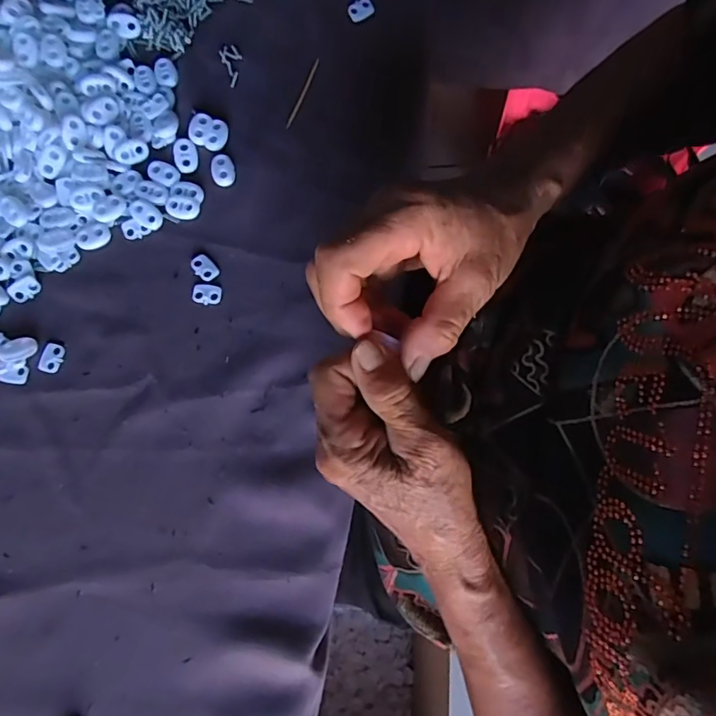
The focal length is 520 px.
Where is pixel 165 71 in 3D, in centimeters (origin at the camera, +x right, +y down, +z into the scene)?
(-13.5, -20.1, 36.7)

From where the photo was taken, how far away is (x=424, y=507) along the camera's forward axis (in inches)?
9.03

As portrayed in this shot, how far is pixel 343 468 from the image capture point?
0.746 feet

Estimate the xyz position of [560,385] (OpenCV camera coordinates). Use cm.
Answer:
(9.4, 1.3, 24.2)

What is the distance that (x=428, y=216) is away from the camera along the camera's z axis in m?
0.217

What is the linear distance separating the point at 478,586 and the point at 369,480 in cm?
7.7

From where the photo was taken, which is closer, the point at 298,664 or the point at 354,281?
the point at 354,281

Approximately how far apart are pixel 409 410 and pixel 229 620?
7.15 inches

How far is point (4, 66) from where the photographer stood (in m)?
0.340

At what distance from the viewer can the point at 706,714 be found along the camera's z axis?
6.39 inches

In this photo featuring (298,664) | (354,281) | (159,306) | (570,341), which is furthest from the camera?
(159,306)

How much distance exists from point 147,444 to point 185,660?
127 mm

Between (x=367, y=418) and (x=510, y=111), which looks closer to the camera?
(x=367, y=418)

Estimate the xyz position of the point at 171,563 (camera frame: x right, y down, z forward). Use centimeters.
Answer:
(-11.1, 12.3, 31.2)

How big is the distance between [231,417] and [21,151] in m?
0.227

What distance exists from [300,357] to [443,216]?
148 millimetres

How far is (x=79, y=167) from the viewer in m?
0.344

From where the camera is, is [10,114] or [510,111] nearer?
[10,114]

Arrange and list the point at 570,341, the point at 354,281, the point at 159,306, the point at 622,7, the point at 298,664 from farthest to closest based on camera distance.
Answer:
the point at 622,7 → the point at 159,306 → the point at 298,664 → the point at 570,341 → the point at 354,281

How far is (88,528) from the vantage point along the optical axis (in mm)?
314

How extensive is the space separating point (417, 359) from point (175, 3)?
33.0 centimetres

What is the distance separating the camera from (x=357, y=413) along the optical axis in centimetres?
23.6

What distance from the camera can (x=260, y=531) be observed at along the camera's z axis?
313 millimetres
